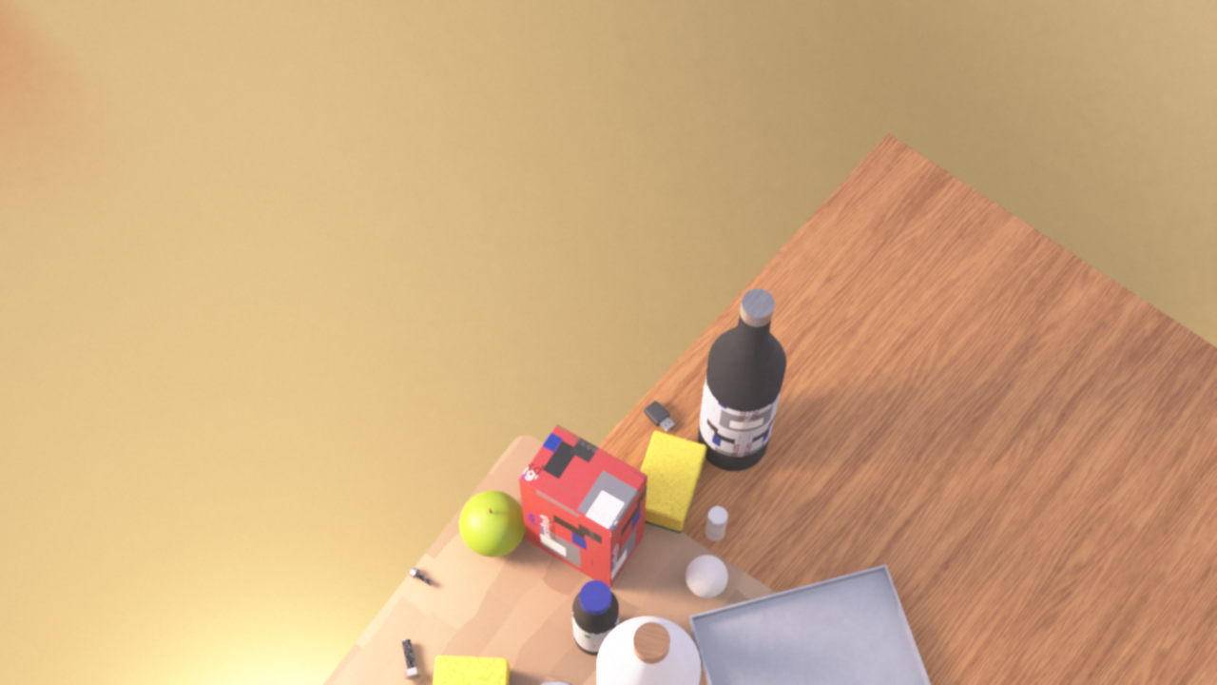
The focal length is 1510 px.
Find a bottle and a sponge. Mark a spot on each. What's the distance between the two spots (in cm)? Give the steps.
Bottle: pixel (594, 616), depth ≈ 142.8 cm
Sponge: pixel (671, 479), depth ≈ 156.6 cm
Difference in the image plane ≈ 14.0 cm
Depth difference = 156.6 - 142.8 = 13.8 cm
Distance = √(difference in the image plane² + depth difference²) = √(14.0² + 13.8²) = 19.7 cm
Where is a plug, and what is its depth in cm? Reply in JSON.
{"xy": [659, 416], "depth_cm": 163.1}
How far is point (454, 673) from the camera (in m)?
1.472
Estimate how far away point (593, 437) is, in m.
2.313
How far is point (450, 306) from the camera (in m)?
2.417
